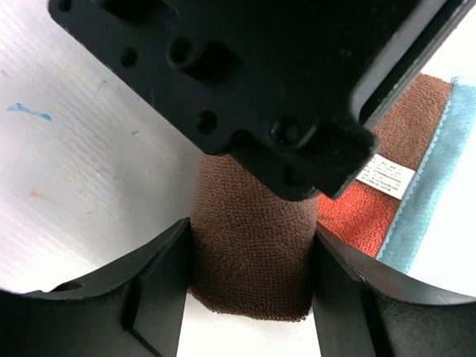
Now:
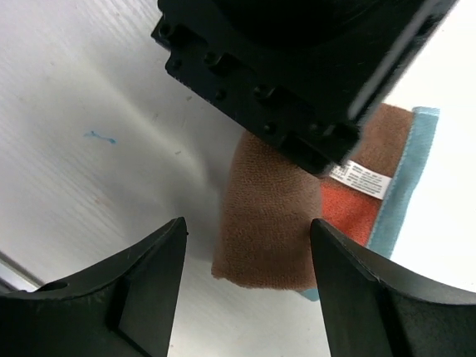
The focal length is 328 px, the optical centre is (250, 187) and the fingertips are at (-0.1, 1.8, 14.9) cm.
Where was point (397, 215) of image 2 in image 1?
[419, 222]
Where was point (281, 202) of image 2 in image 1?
[259, 210]
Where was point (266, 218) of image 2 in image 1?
[239, 230]
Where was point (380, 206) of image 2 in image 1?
[398, 208]
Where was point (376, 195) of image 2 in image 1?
[393, 193]
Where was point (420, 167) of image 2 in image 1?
[454, 158]
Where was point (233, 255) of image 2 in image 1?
[202, 270]
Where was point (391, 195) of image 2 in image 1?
[413, 194]
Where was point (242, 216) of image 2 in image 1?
[210, 223]
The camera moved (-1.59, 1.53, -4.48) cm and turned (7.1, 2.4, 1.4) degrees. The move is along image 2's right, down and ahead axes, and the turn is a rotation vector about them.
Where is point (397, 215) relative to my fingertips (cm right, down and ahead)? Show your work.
Match in image 1: (419, 222)
Lens distortion: small
With the camera's turn undone = (419, 222) rotated by (-7.1, -2.4, -1.4) degrees = (406, 259)
Parallax in y = 259 - 215 = 44 px
Pixels from centre = 259 - 187 = 72 px
Depth = (focal length · move down - pixels from centre · move ahead) / parallax = (328 · 1.53 - 72 · (-4.48)) / 44 = (501.84 - (-322.56)) / 44 = 824.4 / 44 = 18.7 cm
Right of the camera = (x - centre x) · depth / focal length = (397 - 250) · 18.7 / 328 = 8.4 cm
Down from the camera = (y - centre y) · depth / focal length = (215 - 187) · 18.7 / 328 = 1.6 cm
From the fingertips = (right, down, depth) - fingertips = (8.4, 1.6, 18.7) - (-0.1, 1.8, 14.9) = (8.5, -0.2, 3.8) cm
Would the fingertips close on that exact spot? no
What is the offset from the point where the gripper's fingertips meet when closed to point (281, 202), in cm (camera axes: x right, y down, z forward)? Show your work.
Match in image 1: (259, 210)
Lens distortion: small
With the camera's turn undone = (259, 210) rotated by (-7.1, -2.4, -1.4) degrees = (246, 251)
Parallax in y = 251 - 202 = 49 px
Pixels from centre = 251 - 187 = 64 px
Depth = (focal length · move down - pixels from centre · move ahead) / parallax = (328 · 1.53 - 64 · (-4.48)) / 49 = (501.84 - (-286.72)) / 49 = 788.56 / 49 = 16.1 cm
Right of the camera = (x - centre x) · depth / focal length = (281 - 250) · 16.1 / 328 = 1.5 cm
Down from the camera = (y - centre y) · depth / focal length = (202 - 187) · 16.1 / 328 = 0.7 cm
From the fingertips = (right, down, depth) - fingertips = (1.5, 0.7, 16.1) - (-0.1, 1.8, 14.9) = (1.6, -1.1, 1.2) cm
Would the fingertips close on that exact spot? no
